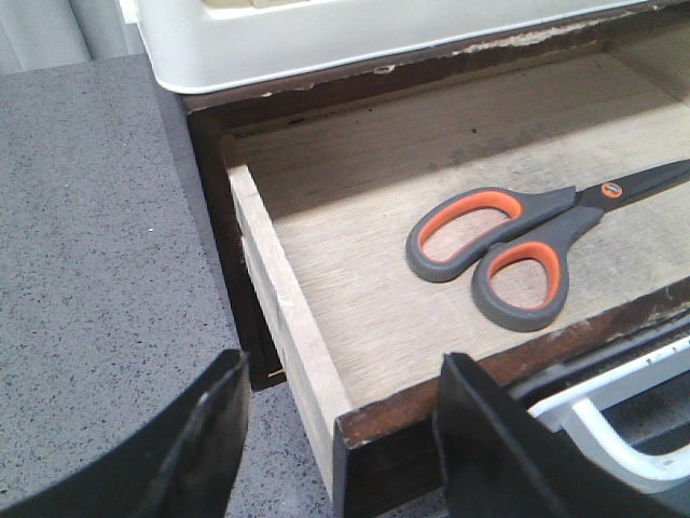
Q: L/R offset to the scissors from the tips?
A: Right 105 mm.
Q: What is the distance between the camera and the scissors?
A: 268 mm.
